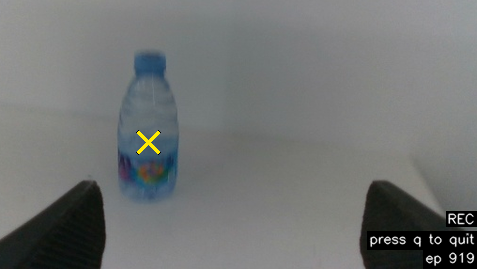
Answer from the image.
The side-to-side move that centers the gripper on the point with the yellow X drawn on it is 0.07 metres to the left.
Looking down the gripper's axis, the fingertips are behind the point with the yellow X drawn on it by 0.30 metres.
